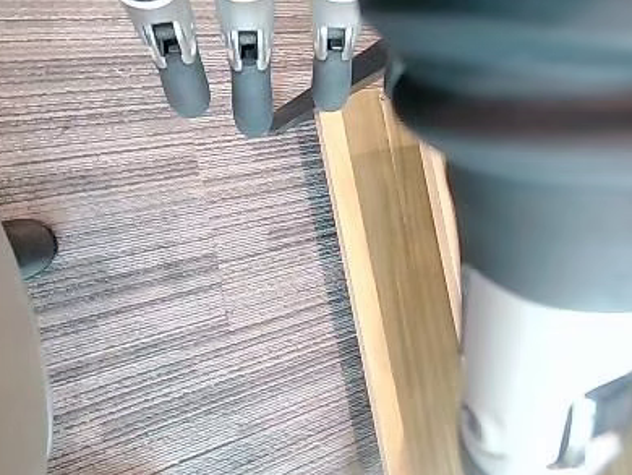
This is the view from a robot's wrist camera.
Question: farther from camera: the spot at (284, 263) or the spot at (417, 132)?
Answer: Looks like the spot at (284, 263).

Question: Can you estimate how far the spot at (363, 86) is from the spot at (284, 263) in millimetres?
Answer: roughly 272 mm

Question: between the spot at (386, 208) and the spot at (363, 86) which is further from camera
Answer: The spot at (386, 208) is further away.

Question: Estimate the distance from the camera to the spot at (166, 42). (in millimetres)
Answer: Approximately 127 mm.

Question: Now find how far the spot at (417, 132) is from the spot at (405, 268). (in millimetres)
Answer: I'd say 530 mm.

